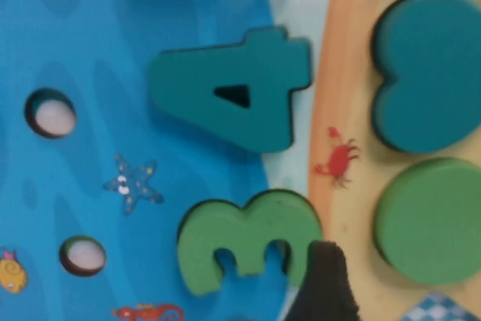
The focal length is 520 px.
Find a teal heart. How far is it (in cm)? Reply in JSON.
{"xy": [449, 65], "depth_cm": 12.5}
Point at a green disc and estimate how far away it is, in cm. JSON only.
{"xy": [441, 218], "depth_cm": 14.0}
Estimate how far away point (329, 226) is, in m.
0.145
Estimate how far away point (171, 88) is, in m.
0.125
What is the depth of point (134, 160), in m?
0.138
